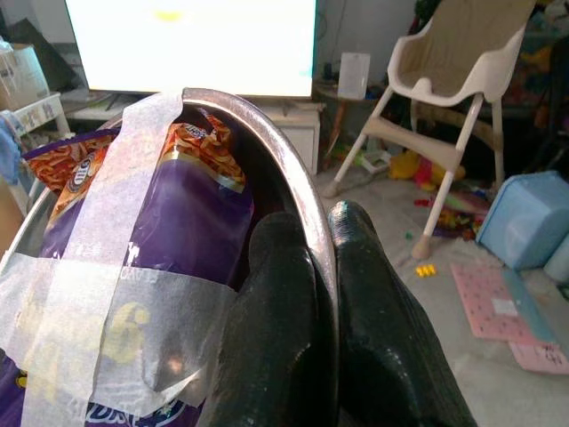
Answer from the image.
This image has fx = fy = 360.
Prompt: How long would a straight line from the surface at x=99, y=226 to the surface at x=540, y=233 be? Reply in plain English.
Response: A string stretched from the surface at x=99, y=226 to the surface at x=540, y=233 would measure 131.2cm.

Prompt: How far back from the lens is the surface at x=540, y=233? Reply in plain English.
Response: The photo places the surface at x=540, y=233 at a depth of 110.9cm.

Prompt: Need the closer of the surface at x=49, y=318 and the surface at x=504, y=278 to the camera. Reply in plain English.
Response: From the camera's viewpoint, the closer of the surface at x=49, y=318 and the surface at x=504, y=278 is the surface at x=49, y=318.

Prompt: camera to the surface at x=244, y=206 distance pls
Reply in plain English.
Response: The estimated depth of the surface at x=244, y=206 from the camera is 11.7cm.

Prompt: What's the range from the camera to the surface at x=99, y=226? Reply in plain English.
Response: In camera coordinates, the surface at x=99, y=226 has a depth of 10.7cm.

